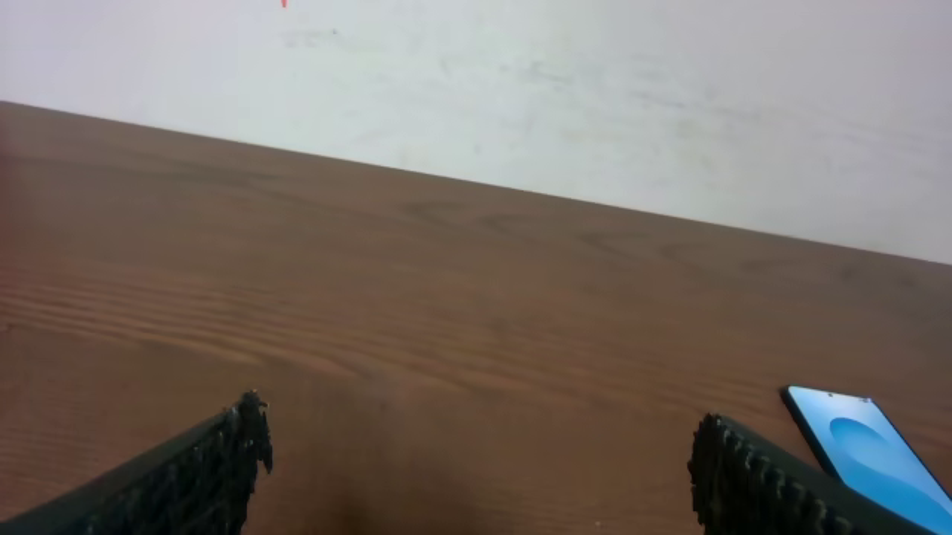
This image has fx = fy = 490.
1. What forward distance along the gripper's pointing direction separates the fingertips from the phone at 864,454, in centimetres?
16.8 centimeters along the approach axis.
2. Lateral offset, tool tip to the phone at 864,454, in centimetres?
Close to 26.4 centimeters to the right.
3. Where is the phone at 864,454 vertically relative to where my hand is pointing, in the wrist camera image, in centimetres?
Move 18.7 centimeters down.
